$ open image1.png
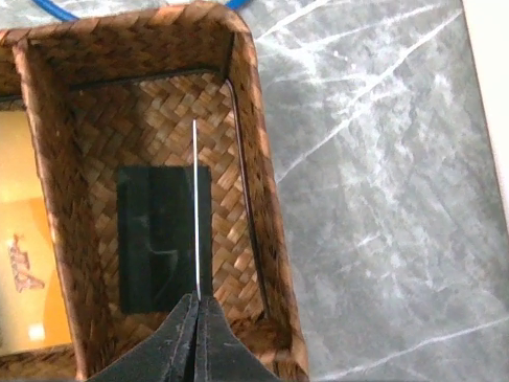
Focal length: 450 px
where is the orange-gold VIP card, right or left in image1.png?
Left

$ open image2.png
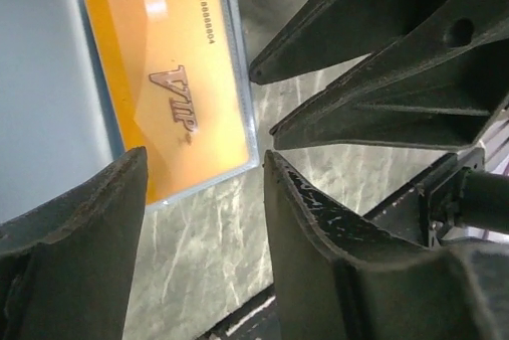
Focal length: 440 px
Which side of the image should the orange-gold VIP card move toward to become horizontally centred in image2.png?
Right

